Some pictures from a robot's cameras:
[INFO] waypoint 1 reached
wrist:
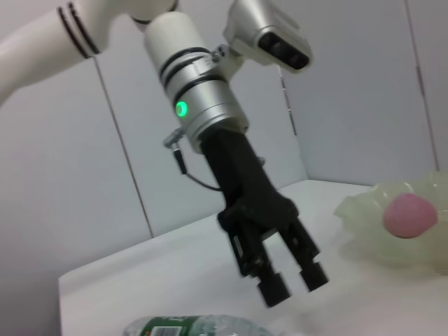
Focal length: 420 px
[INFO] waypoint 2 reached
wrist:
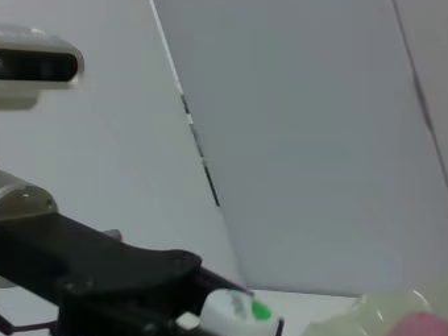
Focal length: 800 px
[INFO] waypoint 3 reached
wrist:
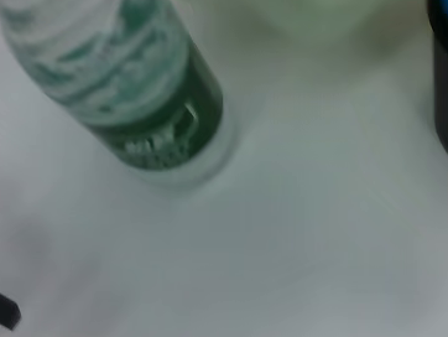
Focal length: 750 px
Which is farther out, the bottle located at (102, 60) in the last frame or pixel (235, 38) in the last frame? Pixel (235, 38) in the last frame.
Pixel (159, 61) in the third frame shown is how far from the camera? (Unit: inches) Approx. 11.1 inches.
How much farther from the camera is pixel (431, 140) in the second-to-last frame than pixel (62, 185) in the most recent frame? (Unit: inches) 12.5 inches.
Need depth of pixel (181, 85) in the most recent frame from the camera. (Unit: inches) Approx. 11.7 inches.
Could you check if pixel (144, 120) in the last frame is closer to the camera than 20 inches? Yes.
